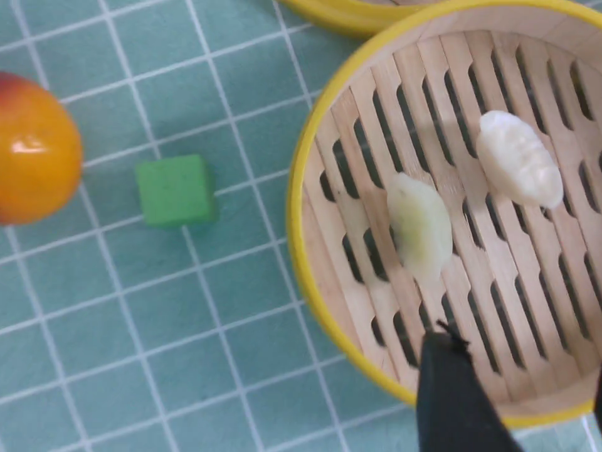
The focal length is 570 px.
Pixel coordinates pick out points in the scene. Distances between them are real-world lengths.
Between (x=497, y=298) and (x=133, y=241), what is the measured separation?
0.673ft

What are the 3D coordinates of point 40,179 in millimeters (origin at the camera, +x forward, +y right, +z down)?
(283, -128, -23)

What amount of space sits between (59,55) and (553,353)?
321 millimetres

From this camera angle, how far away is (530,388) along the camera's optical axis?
298 mm

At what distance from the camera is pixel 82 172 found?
322 mm

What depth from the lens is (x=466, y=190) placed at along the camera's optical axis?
0.30m

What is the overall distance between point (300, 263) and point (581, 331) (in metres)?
0.16

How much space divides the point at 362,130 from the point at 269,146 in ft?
0.18

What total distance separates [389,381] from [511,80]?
17.3 cm

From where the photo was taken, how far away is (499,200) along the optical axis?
30.1 cm

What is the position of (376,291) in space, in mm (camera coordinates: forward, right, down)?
(304, 41, 35)

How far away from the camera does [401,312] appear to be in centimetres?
30.7

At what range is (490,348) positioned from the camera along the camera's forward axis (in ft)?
1.00

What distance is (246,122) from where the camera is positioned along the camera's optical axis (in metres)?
0.33

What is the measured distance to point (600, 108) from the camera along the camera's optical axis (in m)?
0.30

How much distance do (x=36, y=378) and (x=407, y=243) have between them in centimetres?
22.2

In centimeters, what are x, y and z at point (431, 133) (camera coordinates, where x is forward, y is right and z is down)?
(30.3, 7.0, -5.0)

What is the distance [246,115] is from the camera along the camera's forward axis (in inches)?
12.86
